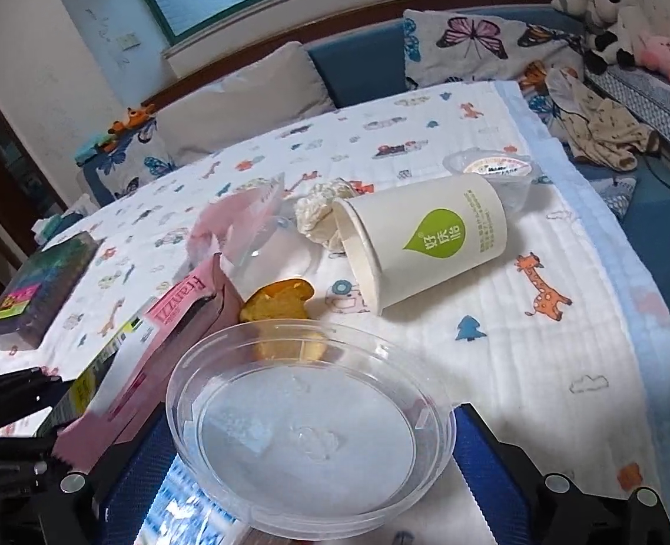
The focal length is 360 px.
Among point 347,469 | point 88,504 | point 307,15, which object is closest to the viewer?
point 88,504

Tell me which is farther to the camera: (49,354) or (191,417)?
(49,354)

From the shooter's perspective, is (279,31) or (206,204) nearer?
(206,204)

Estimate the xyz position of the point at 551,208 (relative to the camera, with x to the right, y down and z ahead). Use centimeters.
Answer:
(15.4, -4.8, 22.3)

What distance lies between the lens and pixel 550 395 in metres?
0.139

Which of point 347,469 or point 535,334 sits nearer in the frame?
point 347,469

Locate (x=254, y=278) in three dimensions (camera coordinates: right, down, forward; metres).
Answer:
(-0.061, 0.004, 0.272)

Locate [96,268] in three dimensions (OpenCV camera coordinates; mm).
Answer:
(-339, -13, 438)

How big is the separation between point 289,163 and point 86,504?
0.407 m

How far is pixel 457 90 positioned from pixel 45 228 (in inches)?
68.67

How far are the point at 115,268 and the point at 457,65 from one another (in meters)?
1.023

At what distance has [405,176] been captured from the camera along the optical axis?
31.1 centimetres

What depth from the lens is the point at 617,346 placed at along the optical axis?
0.456 ft

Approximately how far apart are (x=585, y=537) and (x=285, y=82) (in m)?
1.208

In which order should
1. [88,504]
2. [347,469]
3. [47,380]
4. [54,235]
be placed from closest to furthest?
[88,504] → [347,469] → [47,380] → [54,235]

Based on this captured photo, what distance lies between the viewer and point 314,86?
107.4 cm

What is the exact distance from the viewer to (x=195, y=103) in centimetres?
108.7

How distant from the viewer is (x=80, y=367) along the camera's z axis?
0.282 meters

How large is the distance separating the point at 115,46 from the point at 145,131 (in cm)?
65.6

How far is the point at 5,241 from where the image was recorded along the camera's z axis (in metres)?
1.956

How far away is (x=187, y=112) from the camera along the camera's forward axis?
43.43 inches

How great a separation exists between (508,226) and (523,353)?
0.100 meters

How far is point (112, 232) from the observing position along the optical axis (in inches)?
20.20
